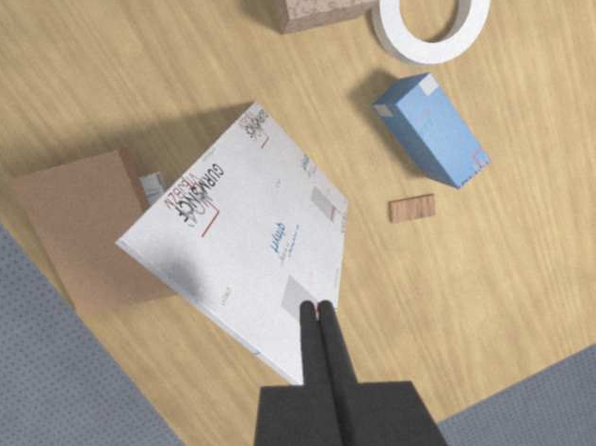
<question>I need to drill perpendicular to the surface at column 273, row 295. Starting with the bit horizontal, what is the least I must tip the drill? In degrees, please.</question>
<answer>23 deg</answer>
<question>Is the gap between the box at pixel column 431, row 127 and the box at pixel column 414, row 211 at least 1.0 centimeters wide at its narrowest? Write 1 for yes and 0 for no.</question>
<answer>1</answer>
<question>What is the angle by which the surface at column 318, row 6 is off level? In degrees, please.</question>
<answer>0 deg</answer>
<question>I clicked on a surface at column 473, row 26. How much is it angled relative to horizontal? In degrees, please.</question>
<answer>0 deg</answer>
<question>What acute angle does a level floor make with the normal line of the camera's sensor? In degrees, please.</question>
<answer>72 deg</answer>
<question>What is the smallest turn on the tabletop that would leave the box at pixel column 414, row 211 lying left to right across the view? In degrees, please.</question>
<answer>9 deg</answer>
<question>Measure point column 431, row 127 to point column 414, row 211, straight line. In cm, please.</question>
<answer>12.0 centimeters</answer>
